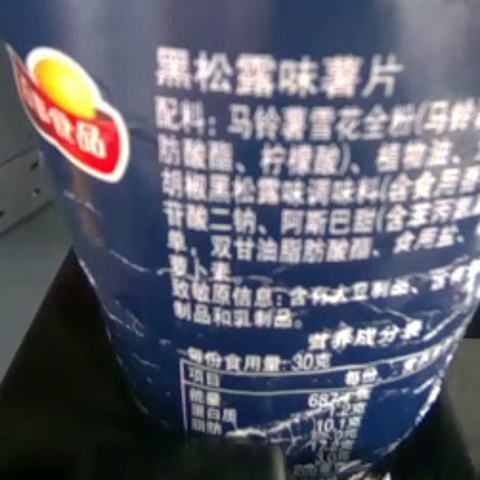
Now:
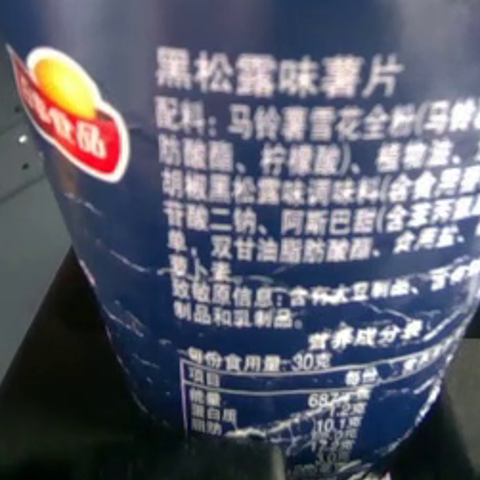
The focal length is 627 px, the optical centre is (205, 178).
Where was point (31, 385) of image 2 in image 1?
on the gripper
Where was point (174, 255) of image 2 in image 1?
on the gripper
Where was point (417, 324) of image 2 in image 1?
on the gripper
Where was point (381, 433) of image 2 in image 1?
on the gripper
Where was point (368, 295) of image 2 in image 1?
on the gripper
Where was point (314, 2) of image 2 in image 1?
on the gripper
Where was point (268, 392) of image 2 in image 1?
on the gripper
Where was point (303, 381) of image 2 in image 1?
on the gripper
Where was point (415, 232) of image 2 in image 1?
on the gripper
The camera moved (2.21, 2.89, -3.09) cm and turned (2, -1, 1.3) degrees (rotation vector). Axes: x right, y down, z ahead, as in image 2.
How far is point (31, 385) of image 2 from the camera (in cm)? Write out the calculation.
Same point in image 1: it moves with the camera, so can't triangulate
Estimated depth ≈ 7.6 cm
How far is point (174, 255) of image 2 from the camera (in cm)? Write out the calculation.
Same point in image 1: it moves with the camera, so can't triangulate
Estimated depth ≈ 5.2 cm
